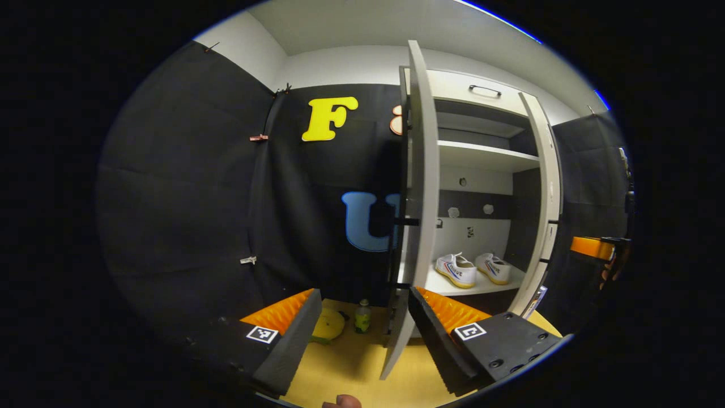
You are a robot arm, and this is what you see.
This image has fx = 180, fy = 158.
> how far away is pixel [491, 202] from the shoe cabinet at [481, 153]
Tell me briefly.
About 31.2 centimetres, straight-line.
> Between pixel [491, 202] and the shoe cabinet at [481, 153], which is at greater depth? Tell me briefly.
Pixel [491, 202] is farther.
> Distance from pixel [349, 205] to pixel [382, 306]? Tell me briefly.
Roughly 66.4 centimetres in a straight line.
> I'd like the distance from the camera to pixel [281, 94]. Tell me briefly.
91.4 centimetres.
